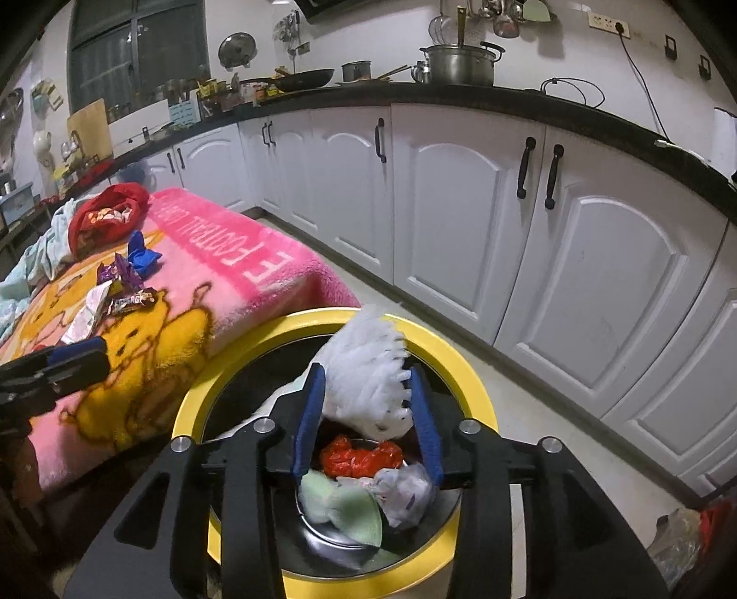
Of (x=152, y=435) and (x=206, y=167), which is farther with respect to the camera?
(x=206, y=167)

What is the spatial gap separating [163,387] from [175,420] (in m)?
0.042

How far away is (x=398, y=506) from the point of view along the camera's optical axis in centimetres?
23.6

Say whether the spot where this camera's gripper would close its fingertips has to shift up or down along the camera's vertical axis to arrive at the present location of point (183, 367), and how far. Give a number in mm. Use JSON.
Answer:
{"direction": "down", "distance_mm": 23}

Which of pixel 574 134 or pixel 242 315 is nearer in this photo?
pixel 242 315

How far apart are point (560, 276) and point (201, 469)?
0.620 m

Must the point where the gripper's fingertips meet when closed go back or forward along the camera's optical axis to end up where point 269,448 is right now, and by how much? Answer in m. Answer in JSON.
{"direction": "back", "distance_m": 0.060}

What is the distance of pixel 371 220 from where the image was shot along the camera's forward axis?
0.882 m

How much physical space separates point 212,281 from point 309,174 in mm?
905

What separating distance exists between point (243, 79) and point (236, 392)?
2310 mm

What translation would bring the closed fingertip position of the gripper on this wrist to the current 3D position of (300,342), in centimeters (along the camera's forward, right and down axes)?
(16.4, -7.1, 0.5)

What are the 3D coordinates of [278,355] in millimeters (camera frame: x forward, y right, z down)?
(291, -94, 57)

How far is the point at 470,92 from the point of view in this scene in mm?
404

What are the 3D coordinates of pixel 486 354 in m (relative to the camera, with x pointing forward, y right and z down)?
(0.808, 0.372, 0.160)

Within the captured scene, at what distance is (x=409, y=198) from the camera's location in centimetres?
71.0

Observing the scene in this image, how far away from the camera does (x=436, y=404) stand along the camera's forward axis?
90mm

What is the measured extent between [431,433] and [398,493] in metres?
0.231

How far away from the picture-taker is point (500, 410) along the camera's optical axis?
26.42 inches

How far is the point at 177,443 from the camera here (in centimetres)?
6.3

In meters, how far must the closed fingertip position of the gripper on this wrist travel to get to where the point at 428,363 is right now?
0.139

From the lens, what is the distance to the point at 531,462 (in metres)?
0.062

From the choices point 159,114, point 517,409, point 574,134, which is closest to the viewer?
point 574,134

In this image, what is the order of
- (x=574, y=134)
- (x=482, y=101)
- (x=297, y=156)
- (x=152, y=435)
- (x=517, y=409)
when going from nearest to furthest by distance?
(x=152, y=435)
(x=574, y=134)
(x=482, y=101)
(x=517, y=409)
(x=297, y=156)

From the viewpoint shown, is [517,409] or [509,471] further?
[517,409]

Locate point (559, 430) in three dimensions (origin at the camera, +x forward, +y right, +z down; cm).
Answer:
(58.2, 53.1, 35.1)

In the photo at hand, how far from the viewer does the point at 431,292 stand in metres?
0.837

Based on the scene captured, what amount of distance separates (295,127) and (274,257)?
3.037ft
